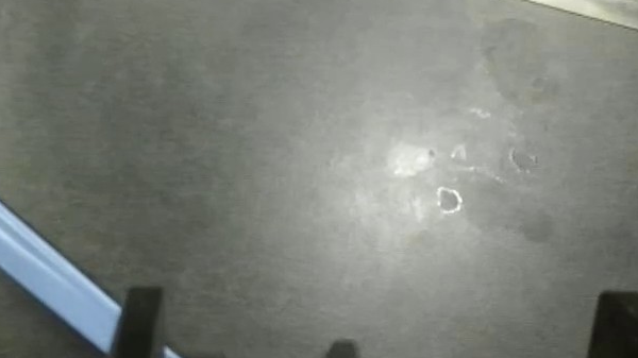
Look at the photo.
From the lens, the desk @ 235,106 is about 27.9cm away.
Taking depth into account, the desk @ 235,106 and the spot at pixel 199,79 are 1.6cm apart.
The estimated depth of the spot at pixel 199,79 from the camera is 27.9cm.
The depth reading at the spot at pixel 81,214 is 26.6cm.
